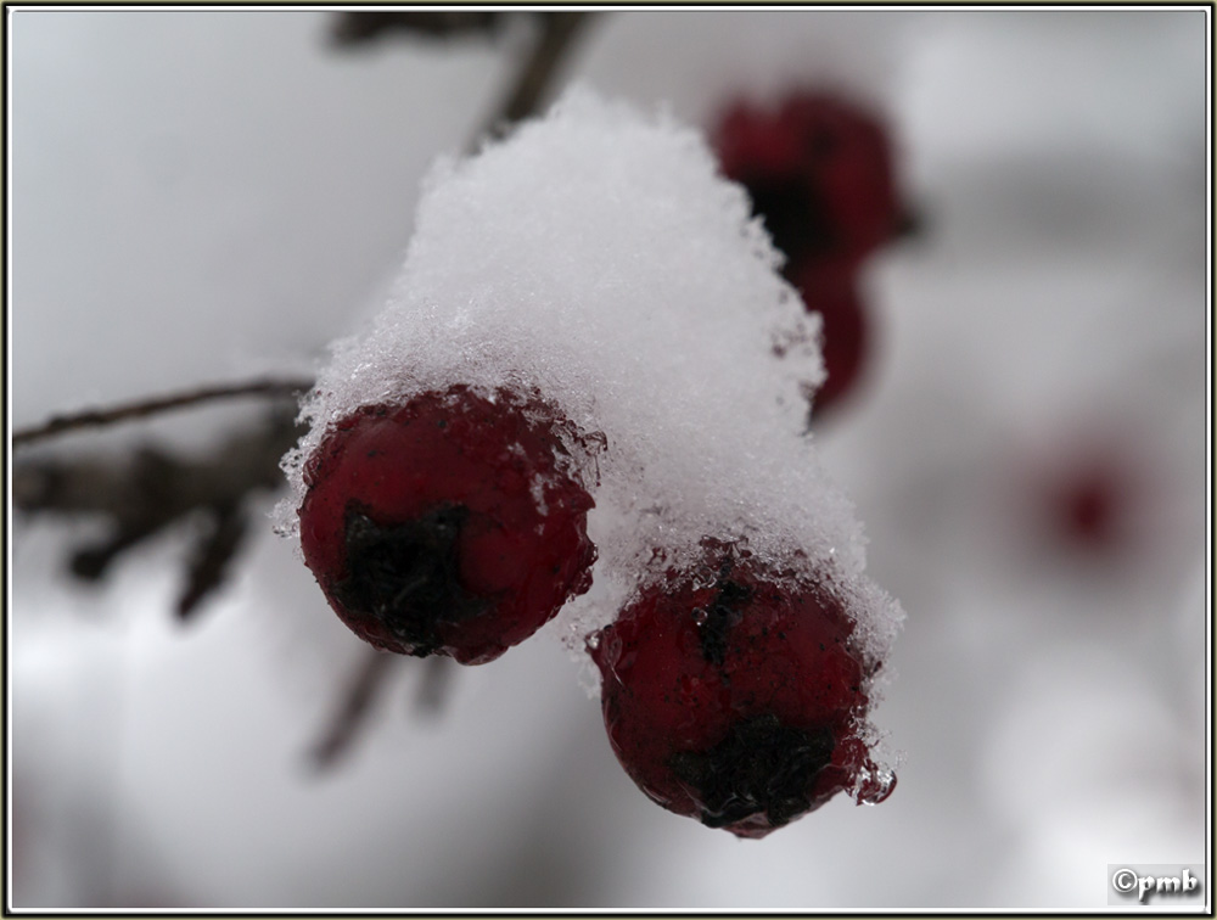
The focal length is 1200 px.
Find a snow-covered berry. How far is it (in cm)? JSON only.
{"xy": [736, 693], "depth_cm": 3.9}
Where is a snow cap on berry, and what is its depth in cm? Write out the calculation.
Pixel: (621, 343)
Endpoints: (436, 168), (898, 616)
Apparent size = sqrt((898 - 436)^2 + (616 - 168)^2) = 644 px
Actual size: about 2.3 cm
Distance = focal length * actual size / apparent size = 1200 * 2.3 / 644 = 4.3 cm
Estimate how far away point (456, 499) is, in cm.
3.7
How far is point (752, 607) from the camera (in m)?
0.040
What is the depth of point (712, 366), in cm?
4.4
